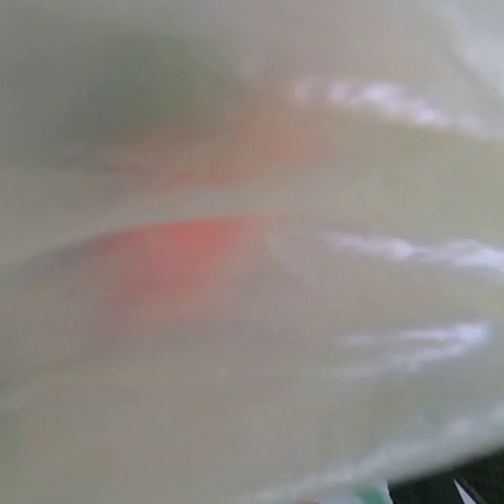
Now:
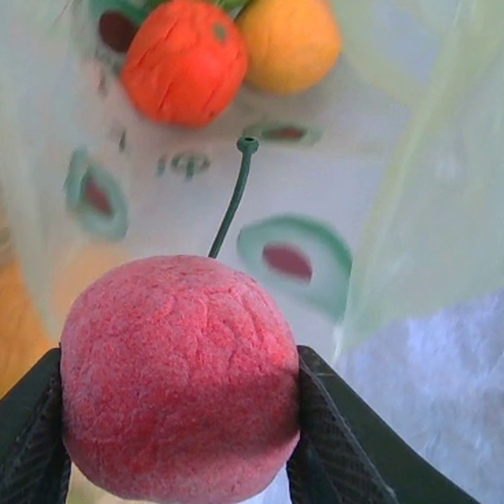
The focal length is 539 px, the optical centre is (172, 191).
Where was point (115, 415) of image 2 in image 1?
moved
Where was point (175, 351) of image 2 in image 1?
out of view
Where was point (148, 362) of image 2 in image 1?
moved
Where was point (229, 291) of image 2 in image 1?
moved
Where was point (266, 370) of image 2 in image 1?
moved
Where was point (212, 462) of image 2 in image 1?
moved
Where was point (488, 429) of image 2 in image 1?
out of view
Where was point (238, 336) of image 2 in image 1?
moved
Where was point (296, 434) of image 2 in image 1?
on the gripper
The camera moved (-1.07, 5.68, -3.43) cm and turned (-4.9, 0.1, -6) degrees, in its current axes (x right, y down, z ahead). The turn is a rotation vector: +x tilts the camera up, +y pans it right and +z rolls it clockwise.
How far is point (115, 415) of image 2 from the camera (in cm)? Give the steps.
Match in image 1: it moved, so can't triangulate
Estimated depth ≈ 7.6 cm
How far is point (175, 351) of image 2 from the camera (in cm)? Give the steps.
Match in image 1: out of view, so can't triangulate
Estimated depth ≈ 7.8 cm
